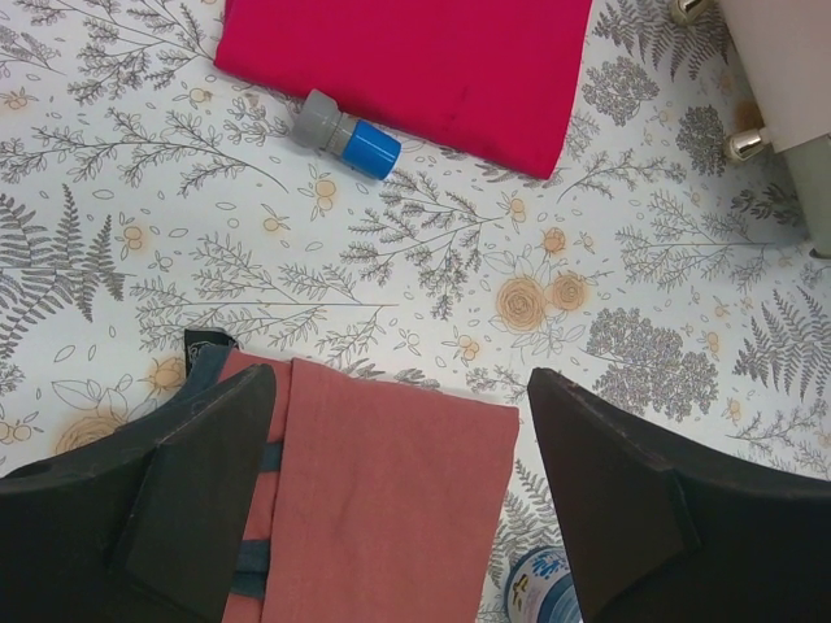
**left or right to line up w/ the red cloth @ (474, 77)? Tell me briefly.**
Right, as far as I can tell.

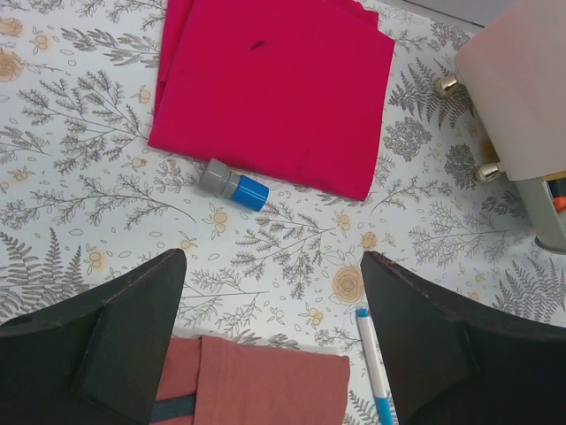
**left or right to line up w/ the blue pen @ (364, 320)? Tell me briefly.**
Right, as far as I can tell.

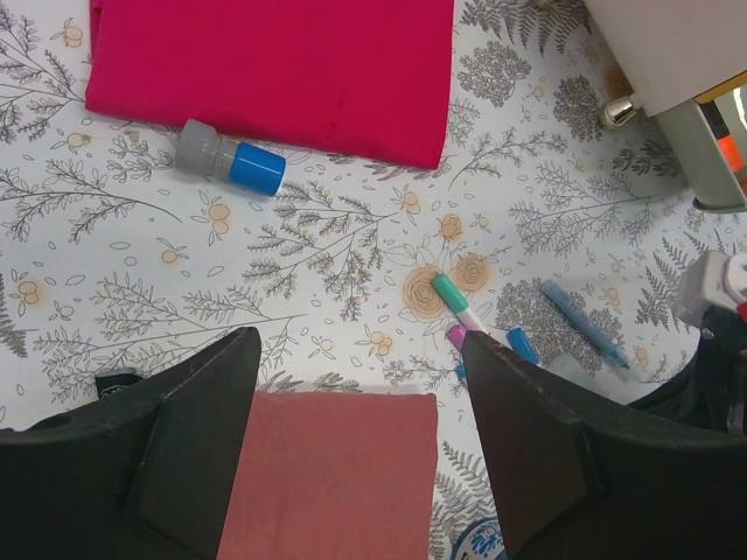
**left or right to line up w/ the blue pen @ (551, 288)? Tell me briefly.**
Right, as far as I can tell.

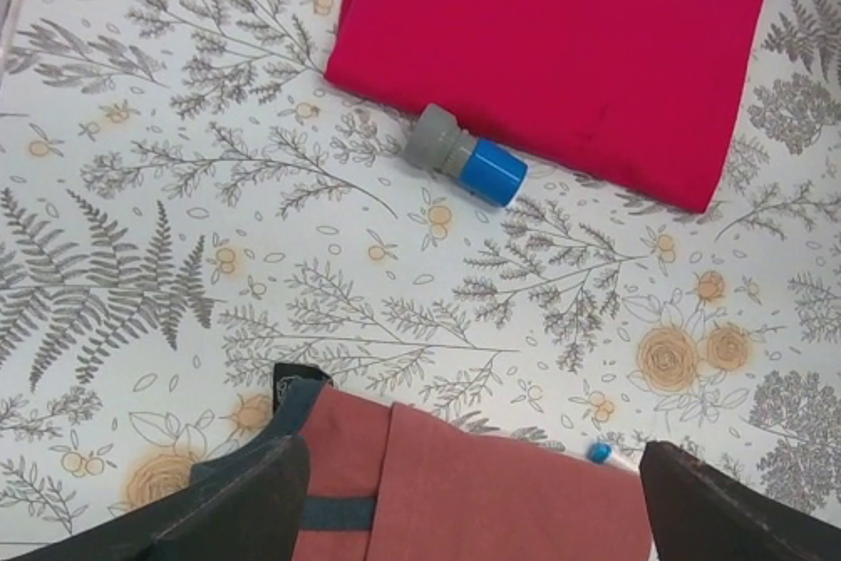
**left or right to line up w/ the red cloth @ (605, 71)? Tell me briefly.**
Right, as far as I can tell.

